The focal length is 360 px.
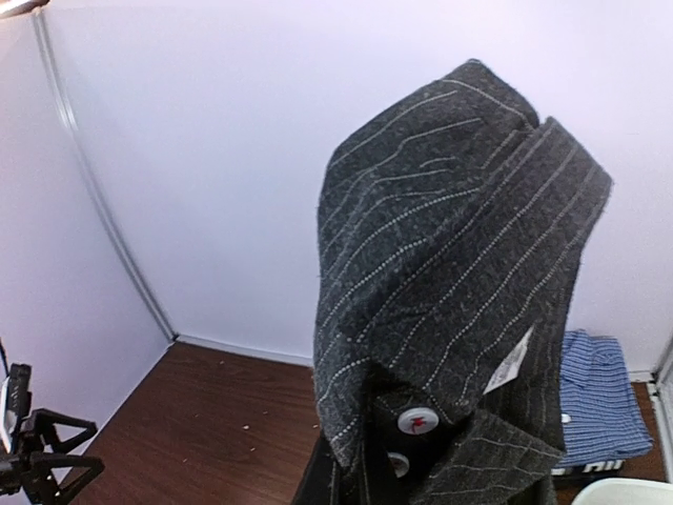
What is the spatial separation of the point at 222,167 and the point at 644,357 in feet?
2.747

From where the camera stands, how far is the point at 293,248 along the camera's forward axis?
60.9 cm

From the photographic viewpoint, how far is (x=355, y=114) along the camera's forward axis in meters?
0.452

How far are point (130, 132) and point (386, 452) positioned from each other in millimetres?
736

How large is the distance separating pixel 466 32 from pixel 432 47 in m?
0.046

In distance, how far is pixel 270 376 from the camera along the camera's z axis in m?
0.715

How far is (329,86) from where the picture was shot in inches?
17.42

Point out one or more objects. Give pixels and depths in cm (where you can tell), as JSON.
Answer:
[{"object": "button", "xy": [417, 421], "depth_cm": 7.9}, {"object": "white label", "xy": [510, 363]}]

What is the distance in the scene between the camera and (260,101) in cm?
48.5

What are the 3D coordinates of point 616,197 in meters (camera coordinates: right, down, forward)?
(0.369, -0.071, 0.376)

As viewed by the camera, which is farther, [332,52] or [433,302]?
[332,52]

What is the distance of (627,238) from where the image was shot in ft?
1.295

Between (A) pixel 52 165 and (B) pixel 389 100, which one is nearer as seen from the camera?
(B) pixel 389 100

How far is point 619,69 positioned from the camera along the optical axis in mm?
297

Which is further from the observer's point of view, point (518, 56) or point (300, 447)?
point (300, 447)

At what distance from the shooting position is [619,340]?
1.556 feet

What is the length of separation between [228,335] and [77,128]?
24.79 inches

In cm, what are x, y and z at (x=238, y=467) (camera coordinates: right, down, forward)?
(-18.1, 38.0, 52.7)
